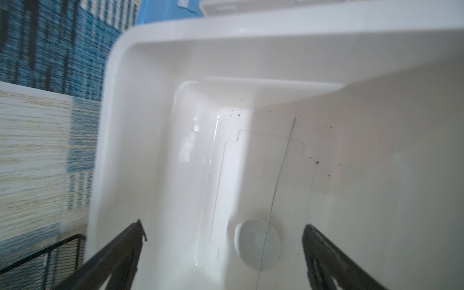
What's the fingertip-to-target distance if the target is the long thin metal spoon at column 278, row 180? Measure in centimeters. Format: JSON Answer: {"result_cm": 16.8}
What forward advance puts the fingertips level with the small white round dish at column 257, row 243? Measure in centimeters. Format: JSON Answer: {"result_cm": 8.8}
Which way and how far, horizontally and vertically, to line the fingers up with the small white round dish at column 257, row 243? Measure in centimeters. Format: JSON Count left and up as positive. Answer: {"left_cm": -5.3, "up_cm": -14.8}
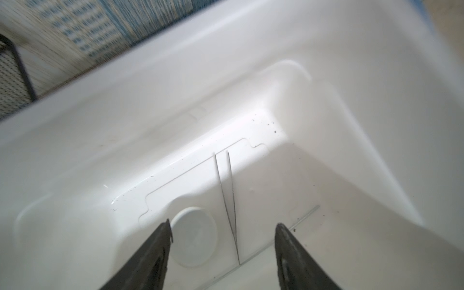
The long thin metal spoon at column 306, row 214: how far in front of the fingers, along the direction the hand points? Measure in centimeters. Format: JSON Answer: {"result_cm": 10.0}
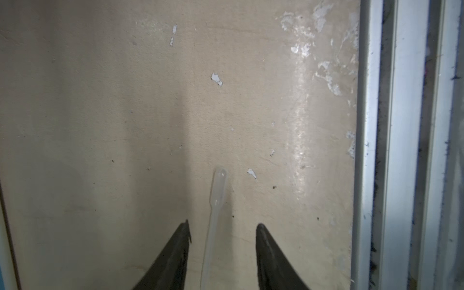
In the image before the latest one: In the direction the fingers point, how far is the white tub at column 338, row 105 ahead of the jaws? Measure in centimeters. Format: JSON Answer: {"result_cm": 7.1}
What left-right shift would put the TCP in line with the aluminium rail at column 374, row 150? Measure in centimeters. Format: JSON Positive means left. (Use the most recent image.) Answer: {"left_cm": -12.3}
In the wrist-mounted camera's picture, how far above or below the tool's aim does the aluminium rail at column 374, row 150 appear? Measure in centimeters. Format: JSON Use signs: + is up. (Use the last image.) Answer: {"up_cm": 2.2}
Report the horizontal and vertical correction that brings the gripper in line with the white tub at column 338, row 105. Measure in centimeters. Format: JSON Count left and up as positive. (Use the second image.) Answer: {"left_cm": -9.9, "up_cm": 5.1}
